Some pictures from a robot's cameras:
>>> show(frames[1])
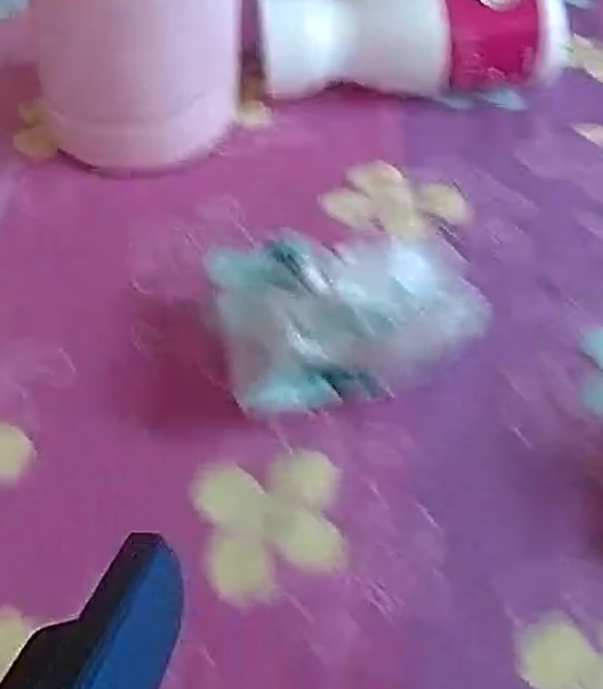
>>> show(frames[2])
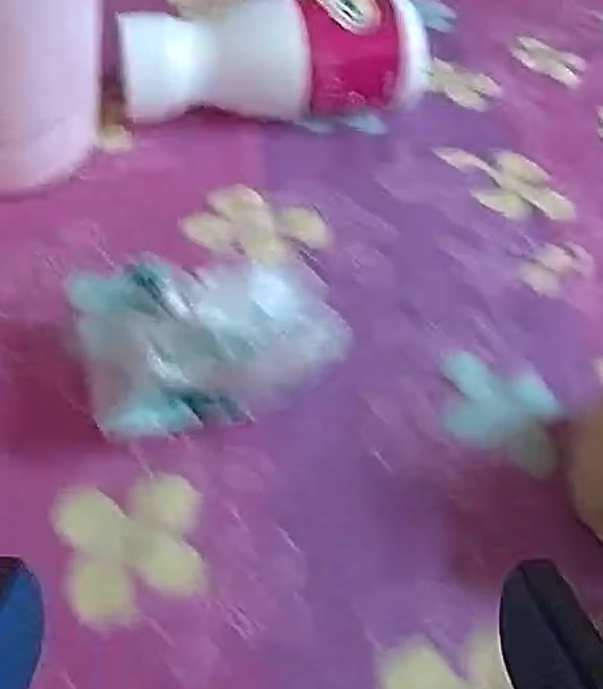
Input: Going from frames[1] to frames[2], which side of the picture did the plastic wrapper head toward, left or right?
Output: left
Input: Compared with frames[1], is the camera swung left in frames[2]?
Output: no
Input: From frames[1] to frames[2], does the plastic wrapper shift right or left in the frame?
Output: left
